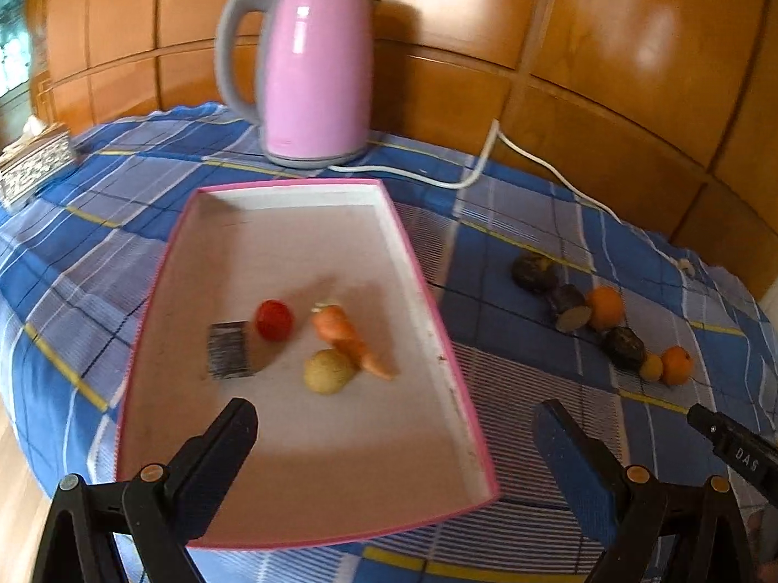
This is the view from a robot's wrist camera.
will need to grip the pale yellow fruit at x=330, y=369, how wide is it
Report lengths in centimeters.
Something like 2.9 cm.
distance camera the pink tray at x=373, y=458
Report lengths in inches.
6.7 in or so.
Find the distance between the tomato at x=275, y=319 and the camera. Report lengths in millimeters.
Roughly 201 mm.
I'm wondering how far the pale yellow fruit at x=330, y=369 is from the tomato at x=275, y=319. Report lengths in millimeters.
They're about 50 mm apart.
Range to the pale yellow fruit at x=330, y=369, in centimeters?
18.2 cm.
